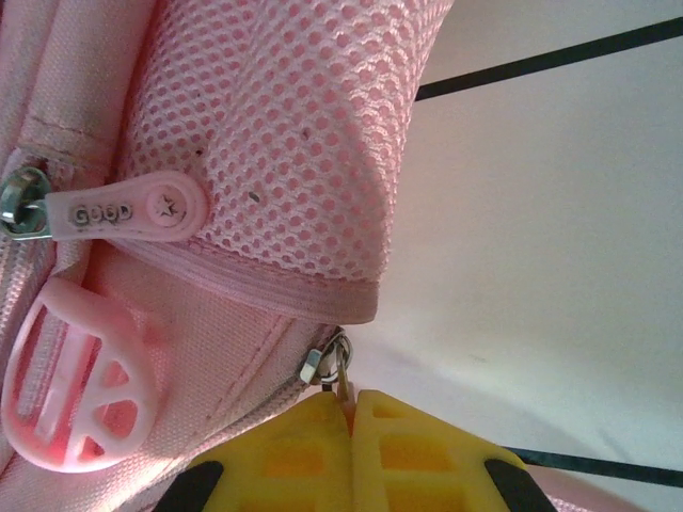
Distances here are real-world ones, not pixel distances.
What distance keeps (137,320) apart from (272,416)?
0.103ft

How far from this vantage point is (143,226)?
7.1 centimetres

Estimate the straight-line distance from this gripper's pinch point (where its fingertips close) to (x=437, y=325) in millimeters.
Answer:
40

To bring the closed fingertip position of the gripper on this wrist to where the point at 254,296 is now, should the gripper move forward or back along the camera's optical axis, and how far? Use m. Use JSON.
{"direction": "back", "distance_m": 0.020}

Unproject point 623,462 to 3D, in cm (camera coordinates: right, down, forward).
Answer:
(6.8, 4.9, 10.1)

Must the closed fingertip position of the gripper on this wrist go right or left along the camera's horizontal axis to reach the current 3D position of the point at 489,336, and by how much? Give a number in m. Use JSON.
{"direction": "right", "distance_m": 0.038}

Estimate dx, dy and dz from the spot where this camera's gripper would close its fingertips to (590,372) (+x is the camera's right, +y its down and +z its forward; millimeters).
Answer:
(59, -7, 9)

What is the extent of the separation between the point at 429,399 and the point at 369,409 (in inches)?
1.85

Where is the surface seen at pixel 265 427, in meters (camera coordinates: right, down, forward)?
(-0.013, 0.030, 0.074)

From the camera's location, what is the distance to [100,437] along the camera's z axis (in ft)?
0.248

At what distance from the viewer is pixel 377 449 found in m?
0.067

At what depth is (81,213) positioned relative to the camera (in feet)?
0.237

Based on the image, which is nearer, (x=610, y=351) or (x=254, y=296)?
(x=254, y=296)

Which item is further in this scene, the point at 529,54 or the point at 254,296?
the point at 529,54

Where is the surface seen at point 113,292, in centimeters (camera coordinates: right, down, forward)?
(-4.3, 0.6, 7.9)

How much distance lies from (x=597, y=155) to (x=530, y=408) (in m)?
0.065

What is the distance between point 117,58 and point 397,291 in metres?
0.089

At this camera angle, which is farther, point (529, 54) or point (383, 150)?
point (529, 54)

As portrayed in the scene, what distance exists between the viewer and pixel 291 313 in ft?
0.243

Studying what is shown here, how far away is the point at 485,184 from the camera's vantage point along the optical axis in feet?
0.362

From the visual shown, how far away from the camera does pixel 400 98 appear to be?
0.076 meters

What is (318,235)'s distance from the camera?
0.072 meters

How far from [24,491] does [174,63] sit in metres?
0.095

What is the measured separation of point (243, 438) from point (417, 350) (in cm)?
6.5

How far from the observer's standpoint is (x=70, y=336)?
7.6cm
